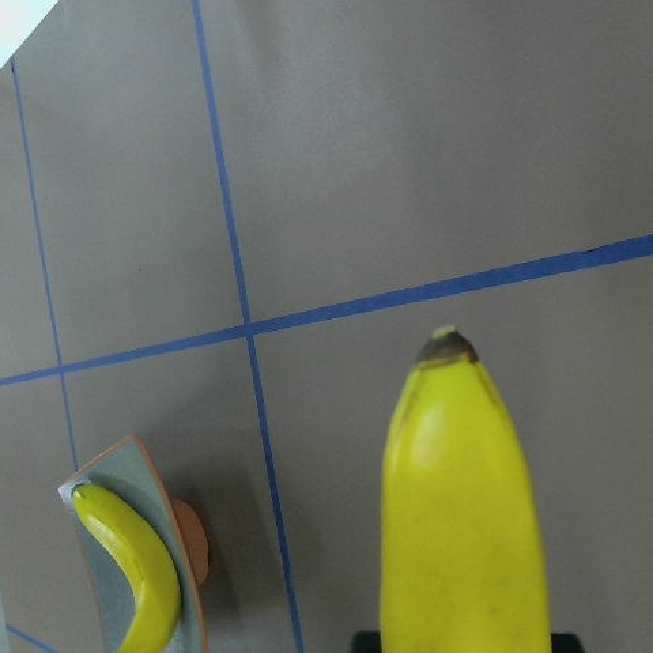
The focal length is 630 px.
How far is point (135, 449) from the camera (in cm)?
54.4
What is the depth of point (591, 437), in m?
0.339
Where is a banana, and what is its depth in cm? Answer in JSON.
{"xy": [463, 572], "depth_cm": 13.2}
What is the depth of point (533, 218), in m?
0.348
